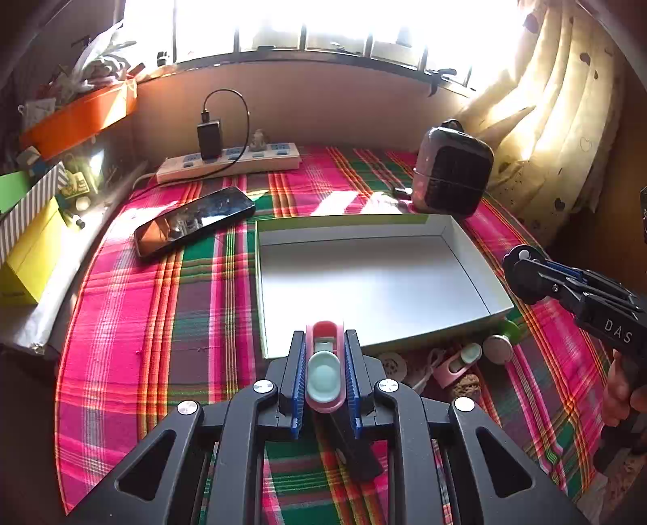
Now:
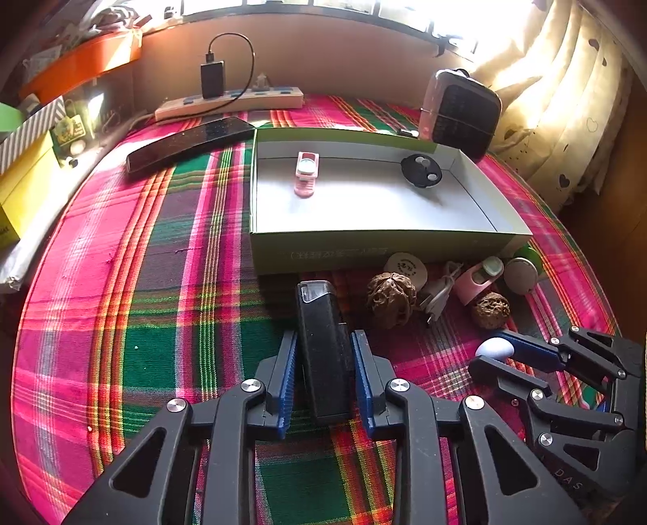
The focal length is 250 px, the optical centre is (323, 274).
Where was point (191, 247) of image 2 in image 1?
[211, 346]
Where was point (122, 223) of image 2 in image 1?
[143, 312]
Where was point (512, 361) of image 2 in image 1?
hidden
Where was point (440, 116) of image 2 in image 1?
[432, 179]
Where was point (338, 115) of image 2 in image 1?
[334, 175]
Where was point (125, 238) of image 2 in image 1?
[149, 330]
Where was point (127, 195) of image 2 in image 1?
[142, 280]
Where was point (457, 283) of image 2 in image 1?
[436, 371]
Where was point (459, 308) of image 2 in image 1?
[437, 390]
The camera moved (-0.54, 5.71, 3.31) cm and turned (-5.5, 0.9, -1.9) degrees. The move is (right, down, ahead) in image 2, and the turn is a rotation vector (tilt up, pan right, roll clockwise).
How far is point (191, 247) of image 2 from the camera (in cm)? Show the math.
Same point in image 1: (211, 346)
Lens distortion: too large to triangulate
Depth ≈ 15.5 cm
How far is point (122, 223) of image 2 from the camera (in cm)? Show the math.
Same point in image 1: (143, 312)
Lens distortion: too large to triangulate
Depth ≈ 16.0 cm
